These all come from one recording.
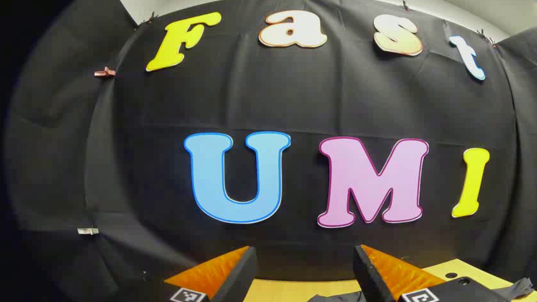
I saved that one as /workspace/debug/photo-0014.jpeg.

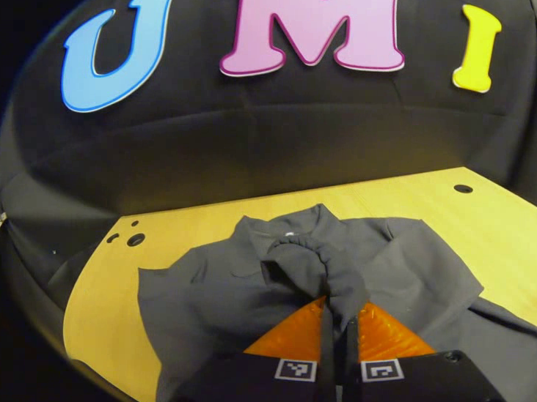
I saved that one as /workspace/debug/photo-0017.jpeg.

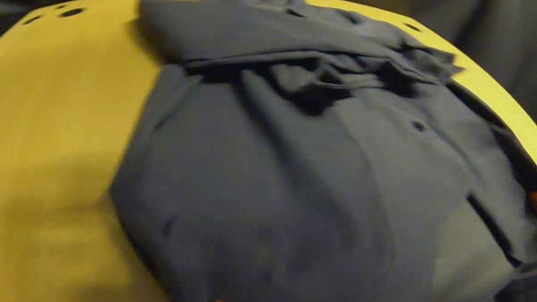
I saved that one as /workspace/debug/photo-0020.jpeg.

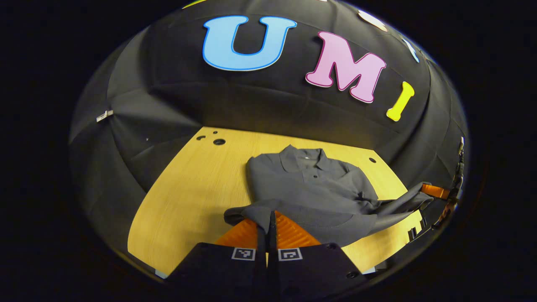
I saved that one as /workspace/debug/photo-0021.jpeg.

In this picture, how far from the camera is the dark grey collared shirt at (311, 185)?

0.380 m.

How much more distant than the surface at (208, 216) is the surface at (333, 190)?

0.108 m.

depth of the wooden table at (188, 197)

0.300 m.

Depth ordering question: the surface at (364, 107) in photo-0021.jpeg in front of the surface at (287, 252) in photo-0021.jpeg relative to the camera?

No.

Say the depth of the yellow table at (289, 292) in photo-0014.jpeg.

0.566 m.

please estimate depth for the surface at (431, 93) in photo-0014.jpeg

0.493 m.

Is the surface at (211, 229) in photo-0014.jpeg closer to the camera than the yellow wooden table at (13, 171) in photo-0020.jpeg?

No.

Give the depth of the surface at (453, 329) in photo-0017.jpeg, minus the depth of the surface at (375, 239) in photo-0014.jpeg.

-0.365 m.

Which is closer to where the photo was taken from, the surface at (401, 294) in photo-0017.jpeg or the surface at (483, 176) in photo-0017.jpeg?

The surface at (401, 294) in photo-0017.jpeg.

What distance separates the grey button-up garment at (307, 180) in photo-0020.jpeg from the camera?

0.193 m.

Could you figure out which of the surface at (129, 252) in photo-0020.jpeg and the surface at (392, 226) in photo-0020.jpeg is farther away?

The surface at (392, 226) in photo-0020.jpeg.

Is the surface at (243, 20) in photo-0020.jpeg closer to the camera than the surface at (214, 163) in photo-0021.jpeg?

Yes.

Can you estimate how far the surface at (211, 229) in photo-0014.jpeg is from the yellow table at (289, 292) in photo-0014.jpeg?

0.376 m.

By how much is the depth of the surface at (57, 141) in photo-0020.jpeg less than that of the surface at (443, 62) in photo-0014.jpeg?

0.289 m.

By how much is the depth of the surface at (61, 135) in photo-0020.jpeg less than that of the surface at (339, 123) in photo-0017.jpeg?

0.254 m.

